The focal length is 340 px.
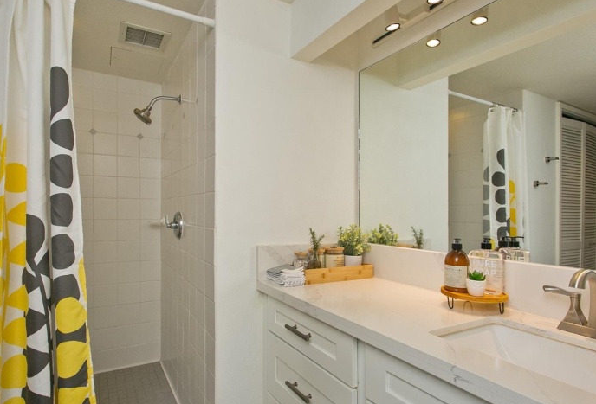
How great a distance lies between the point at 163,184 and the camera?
2.58 metres

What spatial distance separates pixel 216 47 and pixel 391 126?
0.95 m

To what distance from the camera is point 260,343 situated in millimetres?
1551

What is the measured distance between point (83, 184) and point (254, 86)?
1.62 m

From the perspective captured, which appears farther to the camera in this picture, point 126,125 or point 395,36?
point 126,125

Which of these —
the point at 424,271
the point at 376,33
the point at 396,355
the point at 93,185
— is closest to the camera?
the point at 396,355

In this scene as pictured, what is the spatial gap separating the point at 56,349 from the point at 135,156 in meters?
1.71

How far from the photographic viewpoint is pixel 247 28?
1.55 m

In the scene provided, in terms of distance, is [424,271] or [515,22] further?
[424,271]

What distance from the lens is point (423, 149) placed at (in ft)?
5.39

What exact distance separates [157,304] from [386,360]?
2.21 metres

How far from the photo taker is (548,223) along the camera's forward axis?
1.11 meters

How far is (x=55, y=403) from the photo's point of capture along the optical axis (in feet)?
3.99

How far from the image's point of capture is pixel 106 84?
247 cm

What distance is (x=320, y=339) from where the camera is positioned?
45.4 inches

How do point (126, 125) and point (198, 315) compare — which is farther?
point (126, 125)

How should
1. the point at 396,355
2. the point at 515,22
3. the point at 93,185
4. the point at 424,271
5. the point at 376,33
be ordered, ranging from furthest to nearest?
the point at 93,185, the point at 376,33, the point at 424,271, the point at 515,22, the point at 396,355

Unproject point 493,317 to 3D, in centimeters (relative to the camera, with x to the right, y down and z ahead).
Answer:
(61, 36, 107)

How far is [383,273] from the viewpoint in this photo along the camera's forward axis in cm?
167

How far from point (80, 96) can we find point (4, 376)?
1.95 meters

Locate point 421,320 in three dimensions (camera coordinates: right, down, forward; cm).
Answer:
(37, 36, 103)

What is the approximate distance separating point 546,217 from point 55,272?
5.47ft

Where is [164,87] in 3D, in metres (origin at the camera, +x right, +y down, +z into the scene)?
(-1.02, -0.87, 2.57)
